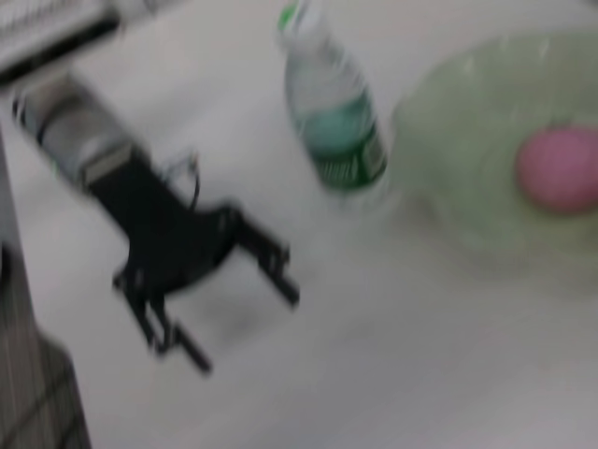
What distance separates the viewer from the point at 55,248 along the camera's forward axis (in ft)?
1.765

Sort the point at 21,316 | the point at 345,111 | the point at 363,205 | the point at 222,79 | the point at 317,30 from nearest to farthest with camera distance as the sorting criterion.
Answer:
the point at 317,30 < the point at 345,111 < the point at 363,205 < the point at 222,79 < the point at 21,316

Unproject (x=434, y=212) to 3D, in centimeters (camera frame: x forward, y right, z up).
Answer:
(44.6, 10.1, 1.0)

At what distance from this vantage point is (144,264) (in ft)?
1.107

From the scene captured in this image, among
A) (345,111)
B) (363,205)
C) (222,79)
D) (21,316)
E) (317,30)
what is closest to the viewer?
(317,30)

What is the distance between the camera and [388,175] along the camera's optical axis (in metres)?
0.457

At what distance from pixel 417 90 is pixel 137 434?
1.095 ft

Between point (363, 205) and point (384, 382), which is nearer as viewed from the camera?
point (384, 382)

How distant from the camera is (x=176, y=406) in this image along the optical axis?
1.342 feet

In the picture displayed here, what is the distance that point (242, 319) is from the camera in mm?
436

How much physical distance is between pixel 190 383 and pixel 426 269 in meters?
0.193

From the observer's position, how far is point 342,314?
0.415 metres

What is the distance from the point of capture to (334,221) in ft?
1.534

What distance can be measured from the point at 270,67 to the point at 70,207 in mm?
253

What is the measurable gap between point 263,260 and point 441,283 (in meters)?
0.140

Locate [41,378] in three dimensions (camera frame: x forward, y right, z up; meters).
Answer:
(1.390, -0.642, -0.370)

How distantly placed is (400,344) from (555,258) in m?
0.123

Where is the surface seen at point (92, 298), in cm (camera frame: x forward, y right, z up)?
(48.9, -18.3, -6.2)

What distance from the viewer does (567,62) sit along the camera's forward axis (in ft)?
1.463

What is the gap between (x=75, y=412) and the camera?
1306mm

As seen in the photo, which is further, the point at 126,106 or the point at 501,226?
the point at 126,106

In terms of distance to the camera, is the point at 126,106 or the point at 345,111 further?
the point at 126,106

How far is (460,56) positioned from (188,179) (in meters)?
0.269
